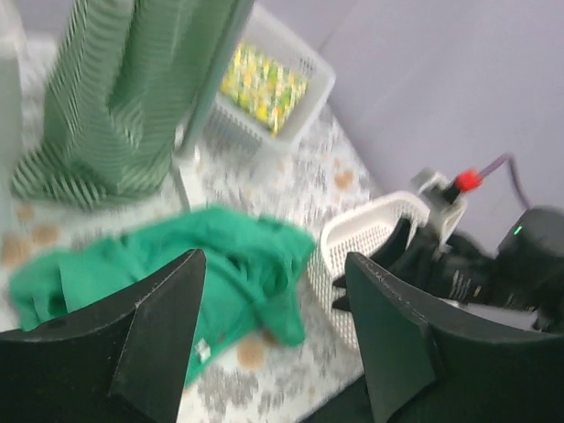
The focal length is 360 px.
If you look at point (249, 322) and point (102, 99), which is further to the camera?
point (249, 322)

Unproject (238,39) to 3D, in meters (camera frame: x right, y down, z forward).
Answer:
(-0.050, -0.198, 0.414)

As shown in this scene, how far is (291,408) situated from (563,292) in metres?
0.36

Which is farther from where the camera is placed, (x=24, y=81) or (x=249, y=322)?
(x=24, y=81)

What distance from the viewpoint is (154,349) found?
0.299 ft

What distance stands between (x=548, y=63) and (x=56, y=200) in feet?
2.71

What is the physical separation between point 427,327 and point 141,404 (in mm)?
67

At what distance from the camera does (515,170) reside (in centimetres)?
68.8

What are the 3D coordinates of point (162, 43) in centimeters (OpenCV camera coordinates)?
(-10.2, -14.4, 30.5)

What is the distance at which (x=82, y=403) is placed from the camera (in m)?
0.06

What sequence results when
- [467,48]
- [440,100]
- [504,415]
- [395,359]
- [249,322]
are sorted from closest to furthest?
[504,415] → [395,359] → [249,322] → [467,48] → [440,100]

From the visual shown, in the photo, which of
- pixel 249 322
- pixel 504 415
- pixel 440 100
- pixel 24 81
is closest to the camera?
pixel 504 415

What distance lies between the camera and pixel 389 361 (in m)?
0.10

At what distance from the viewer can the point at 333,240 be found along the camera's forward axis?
2.222 feet

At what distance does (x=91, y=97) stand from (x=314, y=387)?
47.3cm

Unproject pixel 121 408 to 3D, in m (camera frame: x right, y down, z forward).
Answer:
(-0.033, 0.041, 0.073)

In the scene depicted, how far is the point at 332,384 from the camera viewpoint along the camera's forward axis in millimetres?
546

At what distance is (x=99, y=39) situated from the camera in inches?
10.42

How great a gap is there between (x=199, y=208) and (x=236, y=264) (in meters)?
0.10

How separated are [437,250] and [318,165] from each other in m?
0.48

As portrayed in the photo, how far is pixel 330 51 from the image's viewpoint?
96.9 centimetres

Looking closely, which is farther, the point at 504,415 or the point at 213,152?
the point at 213,152

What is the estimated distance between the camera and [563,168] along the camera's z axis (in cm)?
64.4
